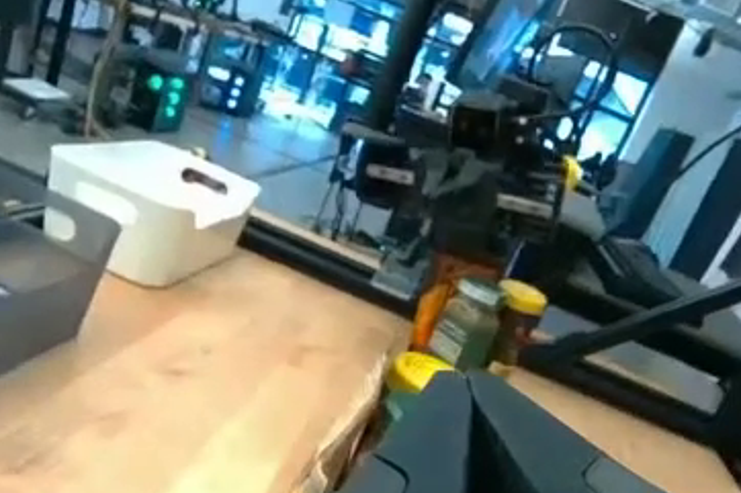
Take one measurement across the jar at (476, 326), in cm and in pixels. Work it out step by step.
Real size: about 5.3 cm
Endpoints: (442, 315), (496, 333)
Size in the image = sqrt((496 - 442)^2 + (333 - 315)^2) = 57 px
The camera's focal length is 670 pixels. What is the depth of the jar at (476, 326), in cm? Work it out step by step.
Depth = focal length * real size / size in the image = 670 * 5.3 / 57 = 62.3 cm
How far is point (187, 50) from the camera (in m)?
4.836
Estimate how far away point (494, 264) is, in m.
0.640
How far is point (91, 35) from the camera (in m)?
4.488
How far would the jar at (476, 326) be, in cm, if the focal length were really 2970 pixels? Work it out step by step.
Depth = focal length * real size / size in the image = 2970 * 5.3 / 57 = 276.2 cm
